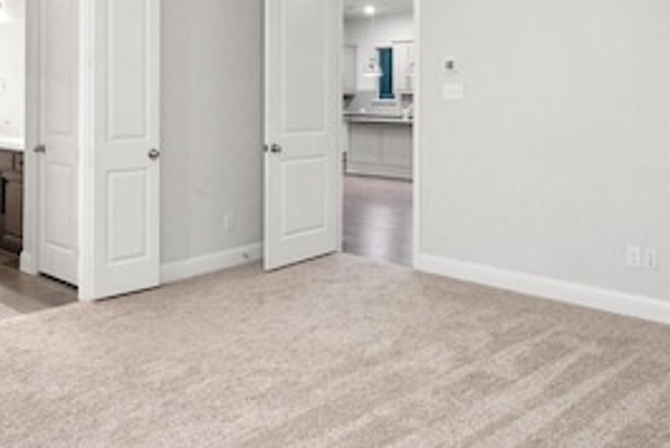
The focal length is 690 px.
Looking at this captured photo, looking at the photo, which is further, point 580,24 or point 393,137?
point 393,137

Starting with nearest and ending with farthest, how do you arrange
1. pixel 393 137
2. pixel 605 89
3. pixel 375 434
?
pixel 375 434 → pixel 605 89 → pixel 393 137

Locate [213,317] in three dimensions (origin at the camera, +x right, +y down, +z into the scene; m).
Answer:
(-0.69, 0.51, 4.08)

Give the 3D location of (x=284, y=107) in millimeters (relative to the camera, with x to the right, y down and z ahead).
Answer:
(-374, -888, 5126)

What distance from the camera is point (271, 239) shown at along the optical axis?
5.13 m

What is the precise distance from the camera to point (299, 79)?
5.21 meters

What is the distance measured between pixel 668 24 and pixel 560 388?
2125mm

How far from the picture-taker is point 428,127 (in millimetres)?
4979

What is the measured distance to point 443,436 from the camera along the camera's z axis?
2697 mm

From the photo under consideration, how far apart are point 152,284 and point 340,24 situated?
2.52 metres

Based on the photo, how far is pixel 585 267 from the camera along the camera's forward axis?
429 cm

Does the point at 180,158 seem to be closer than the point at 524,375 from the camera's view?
No

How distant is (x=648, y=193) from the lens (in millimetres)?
3968

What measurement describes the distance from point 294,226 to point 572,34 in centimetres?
242

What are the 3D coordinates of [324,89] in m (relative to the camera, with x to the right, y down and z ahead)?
(-0.08, -1.08, 5.42)

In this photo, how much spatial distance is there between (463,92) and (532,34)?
2.09ft

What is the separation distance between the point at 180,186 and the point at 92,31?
1.23m

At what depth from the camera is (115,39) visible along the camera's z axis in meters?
4.24

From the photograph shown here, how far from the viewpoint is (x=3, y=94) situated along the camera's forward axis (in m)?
7.04

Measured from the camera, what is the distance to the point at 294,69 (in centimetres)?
516

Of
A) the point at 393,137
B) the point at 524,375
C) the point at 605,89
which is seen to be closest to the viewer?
the point at 524,375

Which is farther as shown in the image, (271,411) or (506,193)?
(506,193)

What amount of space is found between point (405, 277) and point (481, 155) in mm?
1005
